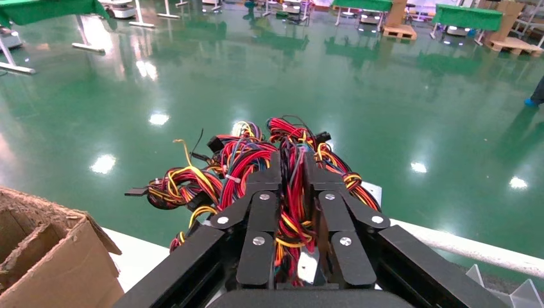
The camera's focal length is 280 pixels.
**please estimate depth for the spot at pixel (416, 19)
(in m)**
Roughly 5.704 m.

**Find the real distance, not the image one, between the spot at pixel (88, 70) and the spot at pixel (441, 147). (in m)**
It's about 3.307 m.

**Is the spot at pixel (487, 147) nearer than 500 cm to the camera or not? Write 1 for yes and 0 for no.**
1

